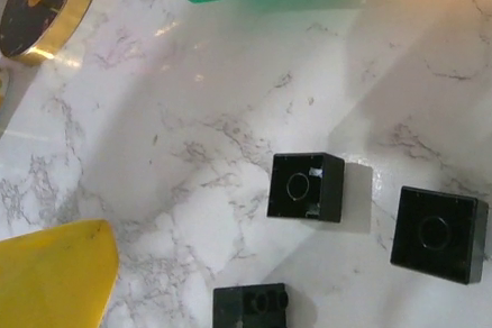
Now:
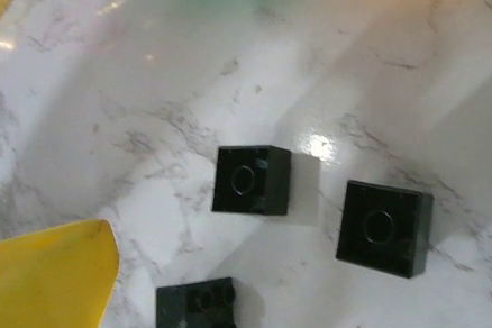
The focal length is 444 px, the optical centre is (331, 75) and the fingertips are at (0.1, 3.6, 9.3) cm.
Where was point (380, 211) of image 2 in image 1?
[435, 216]
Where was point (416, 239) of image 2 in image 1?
[472, 246]
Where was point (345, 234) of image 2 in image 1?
[400, 238]
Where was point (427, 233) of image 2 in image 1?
[482, 241]
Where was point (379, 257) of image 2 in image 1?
[434, 263]
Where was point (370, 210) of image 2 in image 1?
[424, 216]
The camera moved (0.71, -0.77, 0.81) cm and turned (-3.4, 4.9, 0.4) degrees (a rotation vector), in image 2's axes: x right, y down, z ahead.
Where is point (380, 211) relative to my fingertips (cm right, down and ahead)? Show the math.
In image 1: (435, 216)
Lens distortion: small
Without the rotation = (435, 216) rotated by (3.4, -4.9, -0.4) degrees = (395, 185)
Disparity in y = 185 - 211 = -26 px
Pixels from centre = 185 - 75 = 110 px
Depth = (focal length * move down - pixels from centre * move ahead) / disparity = (444 * (-0.77) - 110 * 0.81) / (-26) = (-341.88 - 89.1) / (-26) = -430.98 / (-26) = 16.6 cm
Right of the camera = (x - centre x) * depth / focal length = (380 - 331) * 16.6 / 444 = 1.8 cm
Down from the camera = (y - centre y) * depth / focal length = (211 - 75) * 16.6 / 444 = 5.1 cm
From the fingertips = (right, down, depth) - fingertips = (1.8, 5.1, 16.6) - (0.1, 3.6, 9.3) = (1.7, 1.5, 7.3) cm
Between the fingers? no
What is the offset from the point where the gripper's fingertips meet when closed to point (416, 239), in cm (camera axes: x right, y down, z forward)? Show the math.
In image 1: (472, 246)
Lens distortion: small
Without the rotation = (472, 246) rotated by (3.4, -4.9, -0.4) degrees = (430, 212)
Disparity in y = 212 - 239 = -27 px
Pixels from centre = 212 - 75 = 137 px
Depth = (focal length * move down - pixels from centre * move ahead) / disparity = (444 * (-0.77) - 137 * 0.81) / (-27) = (-341.88 - 110.97) / (-27) = -452.85 / (-27) = 16.8 cm
Right of the camera = (x - centre x) * depth / focal length = (416 - 331) * 16.8 / 444 = 3.2 cm
Down from the camera = (y - centre y) * depth / focal length = (239 - 75) * 16.8 / 444 = 6.2 cm
From the fingertips = (right, down, depth) - fingertips = (3.2, 6.2, 16.8) - (0.1, 3.6, 9.3) = (3.1, 2.6, 7.5) cm
Between the fingers? no
